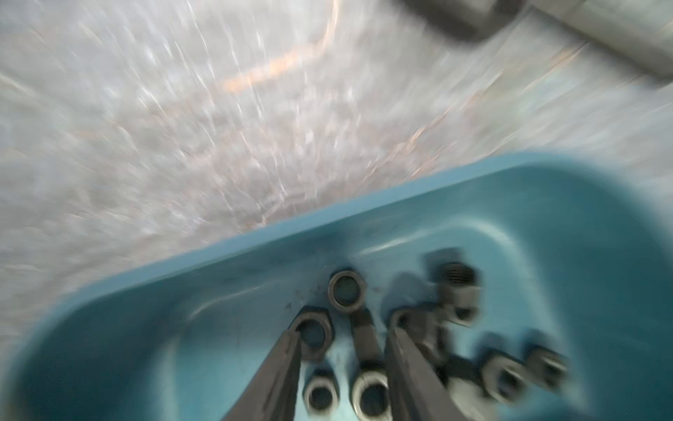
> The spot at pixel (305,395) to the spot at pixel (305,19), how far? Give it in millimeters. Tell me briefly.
About 232 mm.
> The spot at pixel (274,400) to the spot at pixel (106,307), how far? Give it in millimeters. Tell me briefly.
Somewhere around 73 mm.
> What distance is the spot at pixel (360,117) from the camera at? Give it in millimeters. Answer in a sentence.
It's 163 mm away.
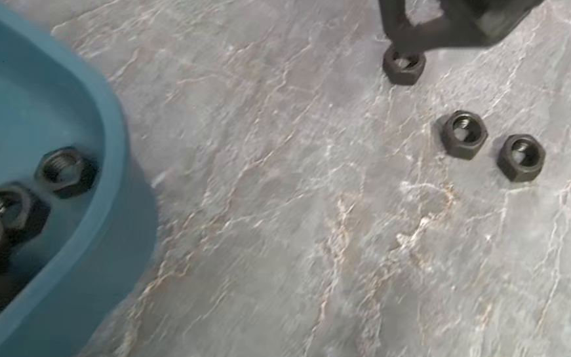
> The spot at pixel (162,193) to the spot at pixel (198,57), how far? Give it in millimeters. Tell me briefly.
About 72 mm.
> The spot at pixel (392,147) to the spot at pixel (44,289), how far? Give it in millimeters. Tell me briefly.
Somewhere around 145 mm.
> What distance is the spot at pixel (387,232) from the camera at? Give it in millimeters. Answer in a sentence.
It's 203 mm away.
